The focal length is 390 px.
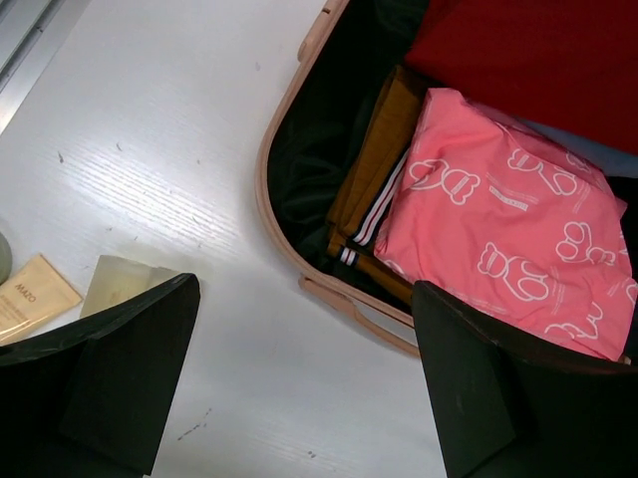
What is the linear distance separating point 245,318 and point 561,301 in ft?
0.937

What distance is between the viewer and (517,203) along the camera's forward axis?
0.336 metres

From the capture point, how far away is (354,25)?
0.395 m

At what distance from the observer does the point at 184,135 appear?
1.222ft

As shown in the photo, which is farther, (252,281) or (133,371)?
(252,281)

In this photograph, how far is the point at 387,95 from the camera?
1.226 feet

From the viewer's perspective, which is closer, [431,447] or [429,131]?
[429,131]

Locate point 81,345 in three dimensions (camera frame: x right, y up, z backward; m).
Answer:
(-0.049, -0.021, -0.080)

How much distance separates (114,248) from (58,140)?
10.6 cm

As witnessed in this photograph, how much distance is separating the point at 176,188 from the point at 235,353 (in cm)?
16.8

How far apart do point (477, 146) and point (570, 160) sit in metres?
0.105

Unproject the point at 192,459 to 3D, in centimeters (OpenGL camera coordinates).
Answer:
(-12.0, -20.6, -36.8)

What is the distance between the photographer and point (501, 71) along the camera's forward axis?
31.2 cm

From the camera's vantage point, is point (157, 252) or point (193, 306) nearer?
point (193, 306)

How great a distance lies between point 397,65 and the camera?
0.374 meters

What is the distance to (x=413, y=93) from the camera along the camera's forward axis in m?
0.371

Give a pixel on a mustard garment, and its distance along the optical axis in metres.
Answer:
[374,168], 0.367 metres

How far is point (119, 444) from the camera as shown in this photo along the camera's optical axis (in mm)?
94
